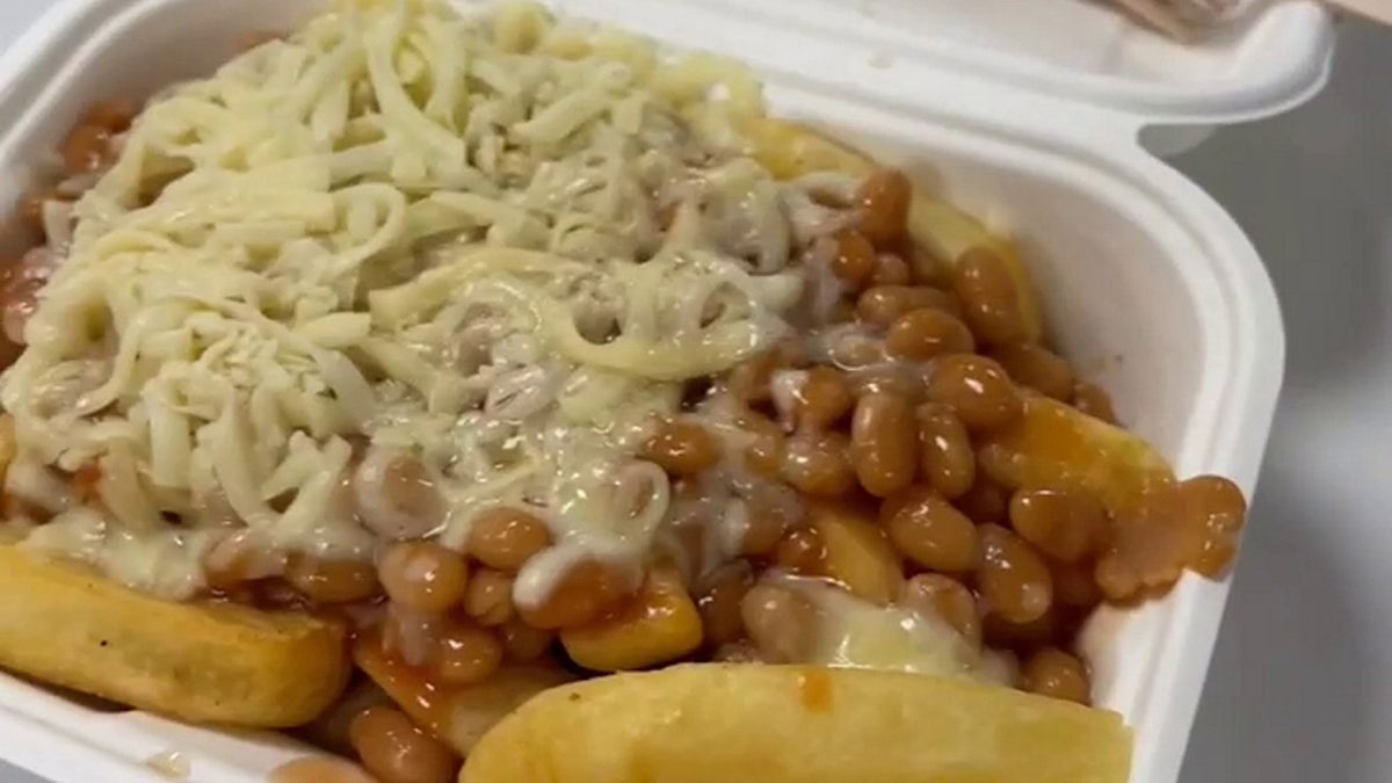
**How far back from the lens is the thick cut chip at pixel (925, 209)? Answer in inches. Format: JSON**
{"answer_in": 14.7}

